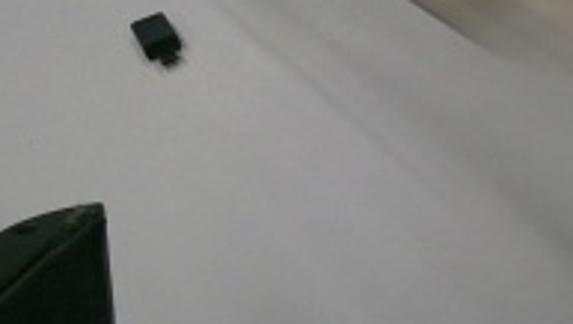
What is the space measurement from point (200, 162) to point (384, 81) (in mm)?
74

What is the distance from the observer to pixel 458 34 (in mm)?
254

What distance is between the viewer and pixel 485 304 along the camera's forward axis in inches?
7.15

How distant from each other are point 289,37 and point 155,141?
0.228 ft

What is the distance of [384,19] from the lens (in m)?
0.264

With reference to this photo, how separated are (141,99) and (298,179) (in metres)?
0.073

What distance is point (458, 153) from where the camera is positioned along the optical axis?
21.7 centimetres

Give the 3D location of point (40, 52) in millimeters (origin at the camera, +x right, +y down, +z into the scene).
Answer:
(-99, -44, 276)

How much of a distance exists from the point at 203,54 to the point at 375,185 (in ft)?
0.309

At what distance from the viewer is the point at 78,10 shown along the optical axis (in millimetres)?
290

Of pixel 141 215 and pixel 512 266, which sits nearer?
pixel 512 266

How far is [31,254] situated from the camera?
77mm

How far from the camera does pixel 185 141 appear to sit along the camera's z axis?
0.236m

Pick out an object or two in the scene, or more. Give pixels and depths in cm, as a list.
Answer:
- little square block (155,37): 26.2 cm

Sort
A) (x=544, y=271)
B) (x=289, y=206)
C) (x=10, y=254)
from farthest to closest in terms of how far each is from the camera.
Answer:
(x=289, y=206)
(x=544, y=271)
(x=10, y=254)

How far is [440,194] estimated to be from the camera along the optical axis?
20.7 centimetres

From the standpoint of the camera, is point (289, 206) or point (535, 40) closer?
point (289, 206)

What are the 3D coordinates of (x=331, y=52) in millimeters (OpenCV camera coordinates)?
(18, -43, 256)
